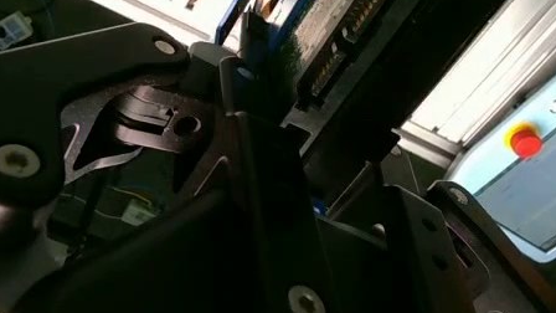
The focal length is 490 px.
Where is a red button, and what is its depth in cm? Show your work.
Location: (528, 144)
Edge pixels: (516, 131), (535, 154)
Size in pixels = sqrt((535 - 516)**2 + (154 - 131)**2) = 30 px
Physical size ~ 3.2 cm
Distance from the camera = focal length * physical size / size in pixels = 490 * 3.2 / 30 = 52.3 cm
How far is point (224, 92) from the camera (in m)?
0.114
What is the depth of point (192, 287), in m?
0.069
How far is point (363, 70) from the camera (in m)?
0.109
